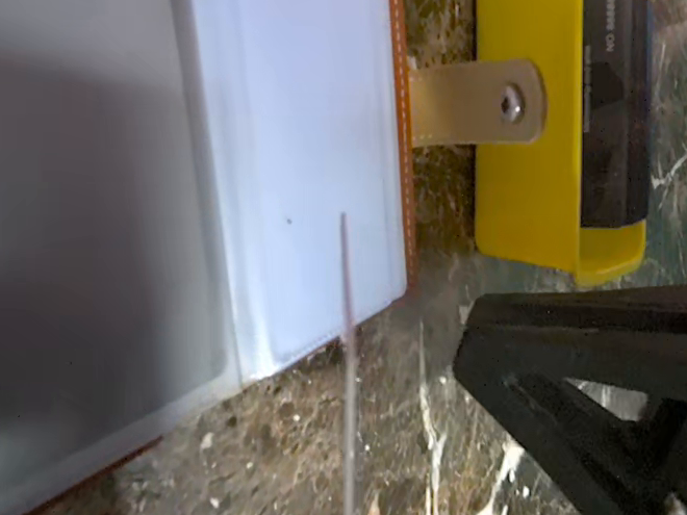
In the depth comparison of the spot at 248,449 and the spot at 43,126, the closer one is the spot at 43,126.
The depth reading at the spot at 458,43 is 245mm.
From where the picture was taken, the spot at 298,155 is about 162mm away.
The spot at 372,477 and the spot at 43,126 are 142mm apart.
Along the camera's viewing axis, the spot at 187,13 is 133mm out.
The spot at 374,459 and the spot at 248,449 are 56mm apart.
